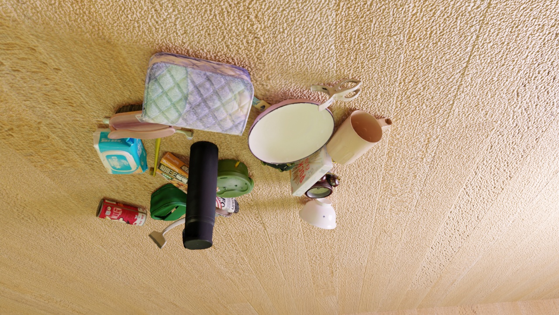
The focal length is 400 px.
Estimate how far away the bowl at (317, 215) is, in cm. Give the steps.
Edge pixels: (298, 214), (335, 214)
Actual size across the view ≈ 10.9 cm
Apparent size = 335 - 298 = 37 px
Depth = focal length × actual size / apparent size = 400 × 10.9 / 37 = 117.8 cm
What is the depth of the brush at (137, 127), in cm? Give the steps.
Edge pixels: (109, 128), (175, 128)
Actual size across the view ≈ 13.5 cm
Apparent size = 175 - 109 = 66 px
Depth = focal length × actual size / apparent size = 400 × 13.5 / 66 = 81.8 cm
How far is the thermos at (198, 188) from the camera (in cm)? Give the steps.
Edge pixels: (206, 141), (196, 249)
Actual size across the view ≈ 24.5 cm
Apparent size = √((206 - 196)² + (249 - 141)²) = 108 px
Depth = focal length × actual size / apparent size = 400 × 24.5 / 108 = 90.7 cm
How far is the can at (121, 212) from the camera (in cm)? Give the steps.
Edge pixels: (97, 207), (146, 217)
Actual size across the view ≈ 14.5 cm
Apparent size = √((146 - 97)² + (217 - 207)²) = 50 px
Depth = focal length × actual size / apparent size = 400 × 14.5 / 50 = 116.0 cm
